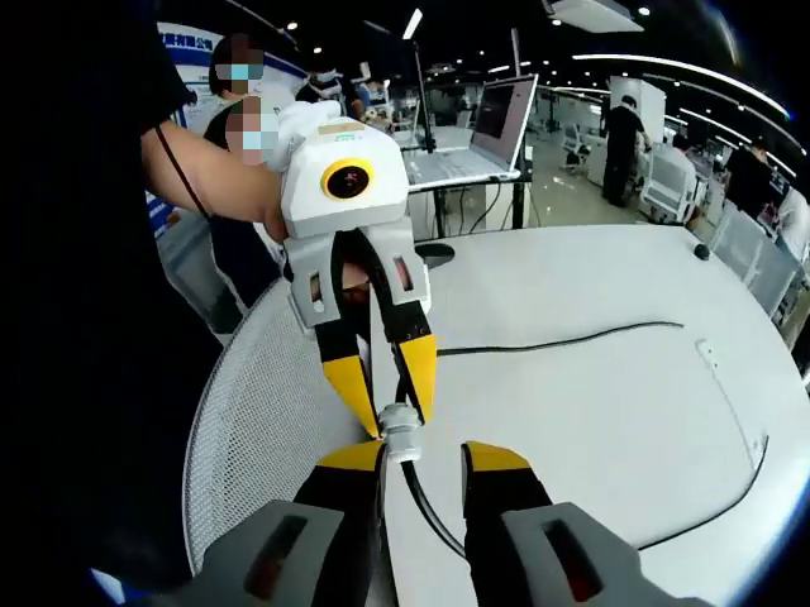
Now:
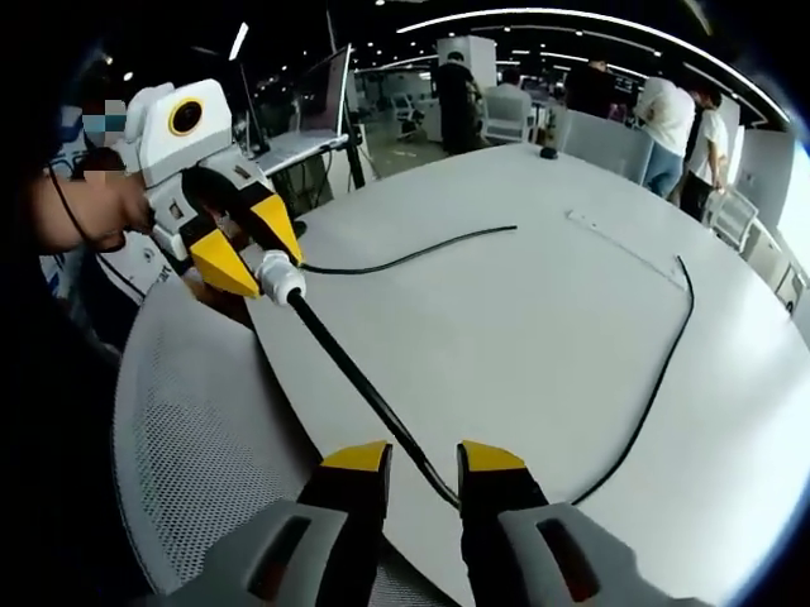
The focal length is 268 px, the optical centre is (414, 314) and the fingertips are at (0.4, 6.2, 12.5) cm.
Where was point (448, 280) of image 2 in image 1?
[568, 384]
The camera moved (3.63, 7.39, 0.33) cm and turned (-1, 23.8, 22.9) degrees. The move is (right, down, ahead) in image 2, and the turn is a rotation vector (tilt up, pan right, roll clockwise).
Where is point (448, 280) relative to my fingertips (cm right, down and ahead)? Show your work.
Match in image 1: (568, 384)
Lens distortion: large, but it has little effect on this depth
Corrected for the turn = (568, 384) rotated by (1, -23.8, -22.9) degrees = (456, 334)
Disparity in y = 334 - 280 = 54 px
Pixels from centre = 334 - 314 = 20 px
Depth = (focal length * move down - pixels from centre * move ahead) / disparity = (268 * 7.39 - 20 * 0.33) / 54 = (1980.52 - 6.6) / 54 = 1973.92 / 54 = 36.6 cm
Right of the camera = (x - centre x) * depth / focal length = (448 - 414) * 36.6 / 268 = 4.6 cm
Down from the camera = (y - centre y) * depth / focal length = (280 - 314) * 36.6 / 268 = -4.6 cm
Offset = (right, down, depth) - fingertips = (4.6, -4.6, 36.6) - (0.4, 6.2, 12.5) = (4.2, -10.8, 24.1) cm
If I closed now, would that point be between the fingertips? no
